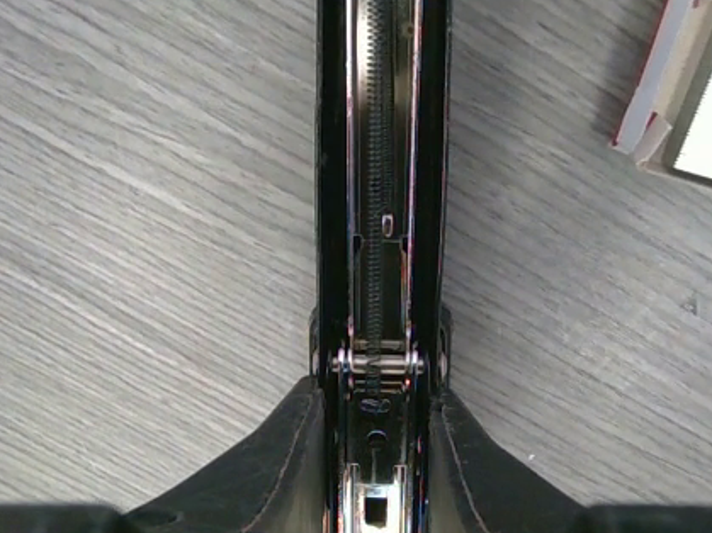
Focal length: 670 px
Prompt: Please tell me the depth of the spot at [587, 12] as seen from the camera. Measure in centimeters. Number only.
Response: 13.1

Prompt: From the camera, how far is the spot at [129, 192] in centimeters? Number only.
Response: 15.6

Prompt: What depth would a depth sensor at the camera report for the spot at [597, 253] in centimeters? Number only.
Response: 14.3

